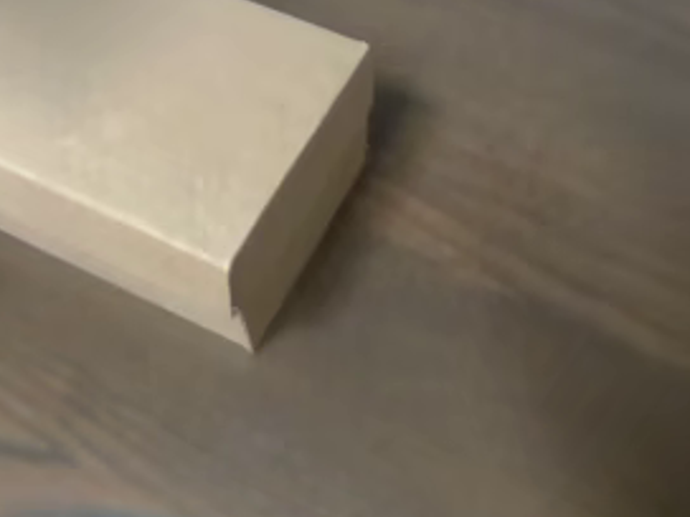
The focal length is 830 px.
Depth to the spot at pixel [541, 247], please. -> 45.4 cm.
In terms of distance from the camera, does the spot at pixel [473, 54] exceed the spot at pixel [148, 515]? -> Yep.
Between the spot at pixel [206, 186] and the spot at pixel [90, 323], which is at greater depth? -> The spot at pixel [90, 323].
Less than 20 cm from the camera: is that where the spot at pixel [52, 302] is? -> Nope.
